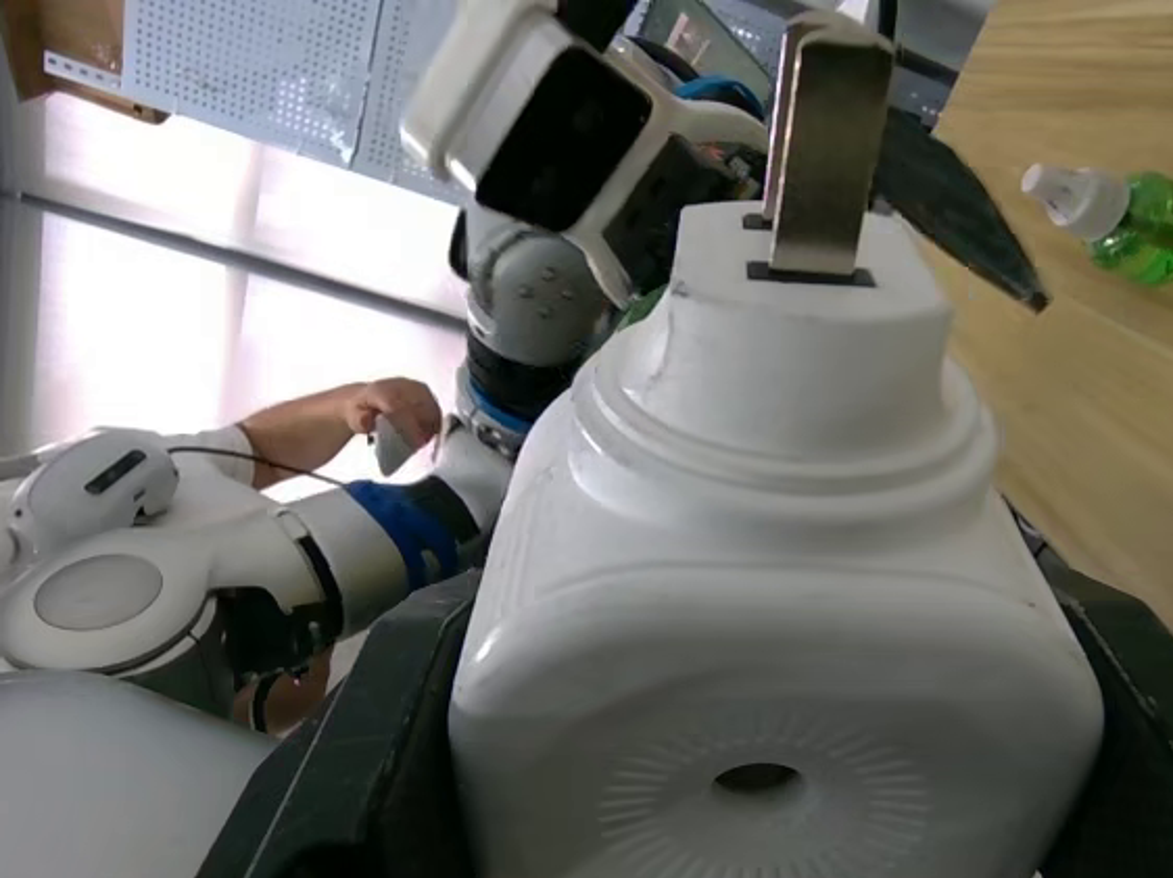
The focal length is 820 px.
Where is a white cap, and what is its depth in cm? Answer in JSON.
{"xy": [1082, 199], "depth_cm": 34.9}
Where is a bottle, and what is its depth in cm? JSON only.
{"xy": [1142, 224], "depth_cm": 35.5}
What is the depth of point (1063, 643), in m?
0.065
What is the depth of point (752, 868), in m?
0.081
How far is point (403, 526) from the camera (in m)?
0.338
